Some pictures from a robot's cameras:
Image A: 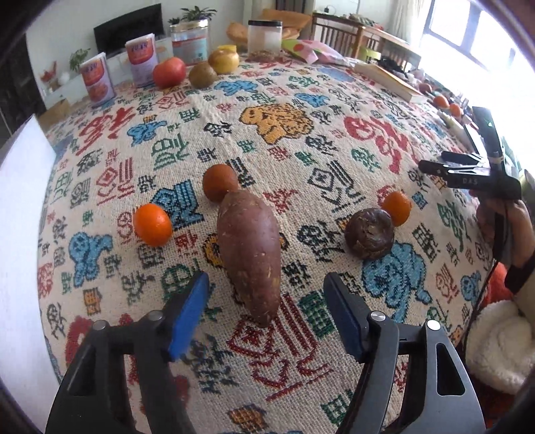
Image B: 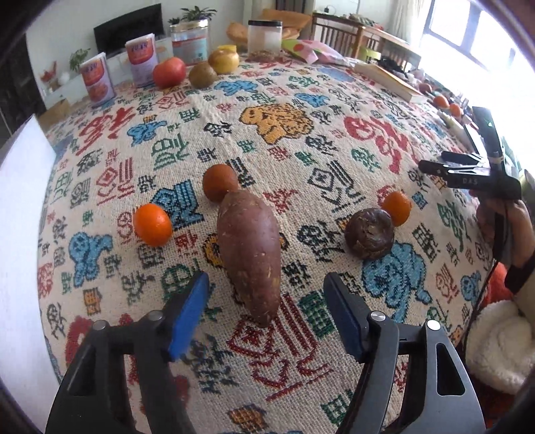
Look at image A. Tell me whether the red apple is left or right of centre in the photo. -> Left.
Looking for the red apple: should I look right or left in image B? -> Left.
